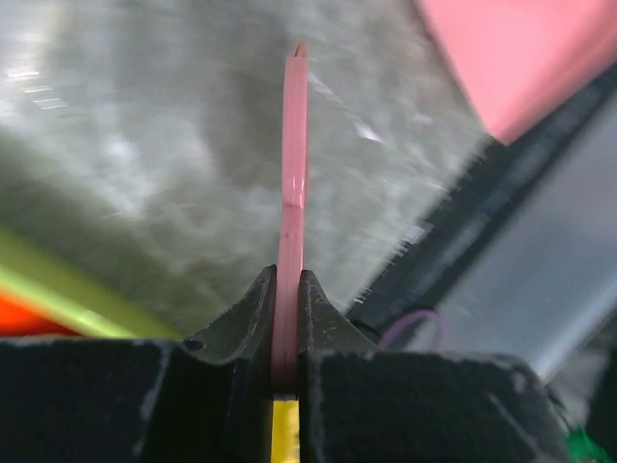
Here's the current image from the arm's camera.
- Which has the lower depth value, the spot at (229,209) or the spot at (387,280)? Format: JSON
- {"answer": "spot at (229,209)"}
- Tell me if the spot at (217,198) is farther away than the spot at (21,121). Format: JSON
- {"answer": true}
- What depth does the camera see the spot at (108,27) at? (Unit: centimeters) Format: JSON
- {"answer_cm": 20.6}
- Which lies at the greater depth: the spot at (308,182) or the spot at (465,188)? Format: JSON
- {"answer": "spot at (465,188)"}
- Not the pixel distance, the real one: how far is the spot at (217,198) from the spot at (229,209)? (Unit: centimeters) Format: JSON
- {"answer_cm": 1.4}
